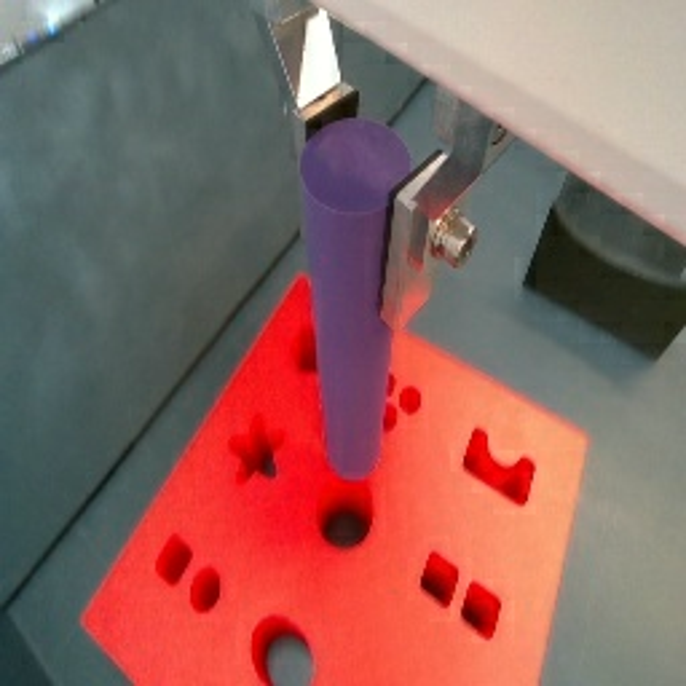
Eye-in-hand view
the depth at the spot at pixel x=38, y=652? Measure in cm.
27.6
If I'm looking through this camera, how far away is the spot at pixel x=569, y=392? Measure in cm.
34.7
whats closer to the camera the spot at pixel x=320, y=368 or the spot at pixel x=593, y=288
spot at pixel x=320, y=368
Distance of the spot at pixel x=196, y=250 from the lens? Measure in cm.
36.9
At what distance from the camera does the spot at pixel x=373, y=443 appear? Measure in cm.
22.8
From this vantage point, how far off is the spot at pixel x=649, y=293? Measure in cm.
32.8
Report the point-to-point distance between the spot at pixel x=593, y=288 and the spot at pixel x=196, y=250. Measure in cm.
34.4
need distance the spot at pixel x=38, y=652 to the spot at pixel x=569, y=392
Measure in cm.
41.7
